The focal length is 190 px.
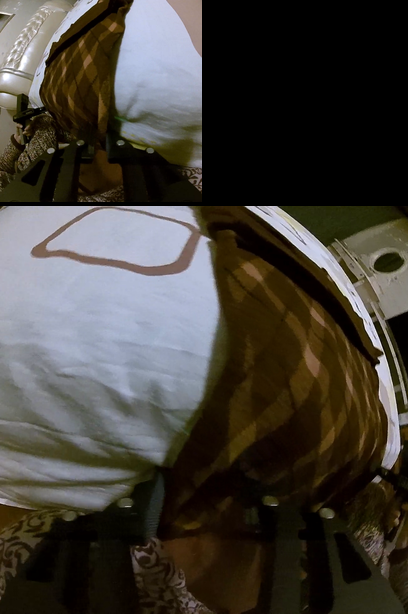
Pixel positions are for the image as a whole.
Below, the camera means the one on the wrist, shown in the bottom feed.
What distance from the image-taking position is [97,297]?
61 mm

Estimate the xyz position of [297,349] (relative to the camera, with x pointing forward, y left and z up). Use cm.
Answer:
(10.9, -6.0, 3.9)

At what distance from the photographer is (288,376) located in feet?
0.329

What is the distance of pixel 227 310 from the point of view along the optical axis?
0.093 m

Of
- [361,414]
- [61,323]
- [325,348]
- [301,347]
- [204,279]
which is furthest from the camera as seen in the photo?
[361,414]

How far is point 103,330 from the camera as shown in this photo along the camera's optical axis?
62 millimetres

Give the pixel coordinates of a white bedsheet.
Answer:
[75, 357]

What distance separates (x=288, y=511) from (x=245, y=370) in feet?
0.229

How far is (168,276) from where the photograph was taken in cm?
7.9

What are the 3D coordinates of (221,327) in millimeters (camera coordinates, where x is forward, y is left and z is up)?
(89, -9, 41)

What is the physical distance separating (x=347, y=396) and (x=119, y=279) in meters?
0.193

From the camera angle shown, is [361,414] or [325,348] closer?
[325,348]

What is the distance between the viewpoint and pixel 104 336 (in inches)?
2.47

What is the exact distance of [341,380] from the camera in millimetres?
140

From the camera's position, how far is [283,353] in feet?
0.333

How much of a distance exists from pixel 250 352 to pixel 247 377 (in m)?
0.014

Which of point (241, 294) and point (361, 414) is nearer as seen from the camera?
point (241, 294)
